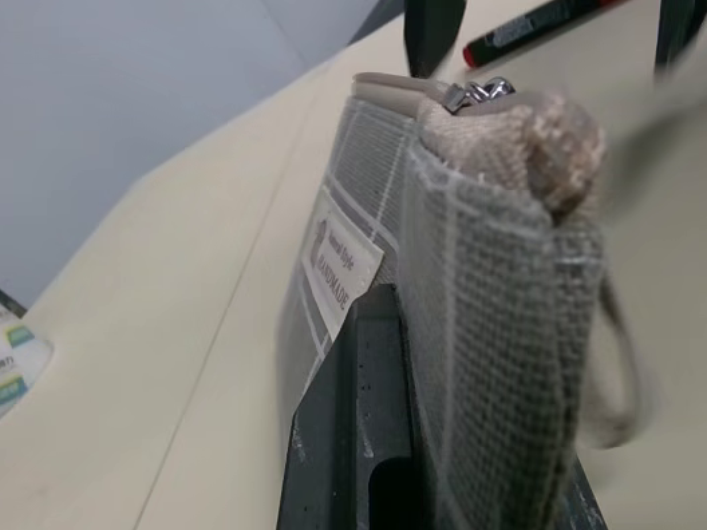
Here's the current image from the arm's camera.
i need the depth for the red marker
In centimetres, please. 32.5 centimetres
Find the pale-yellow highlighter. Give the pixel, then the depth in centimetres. I can't find the pale-yellow highlighter in this picture.
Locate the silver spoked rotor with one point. I don't see a silver spoked rotor.
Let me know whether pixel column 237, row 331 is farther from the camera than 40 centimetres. No
